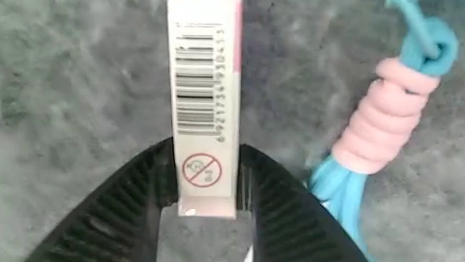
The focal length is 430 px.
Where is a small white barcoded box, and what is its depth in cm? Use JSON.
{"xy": [203, 60], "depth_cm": 10.6}
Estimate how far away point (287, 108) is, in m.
0.14
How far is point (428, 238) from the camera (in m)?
0.16
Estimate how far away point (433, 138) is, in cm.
14.2
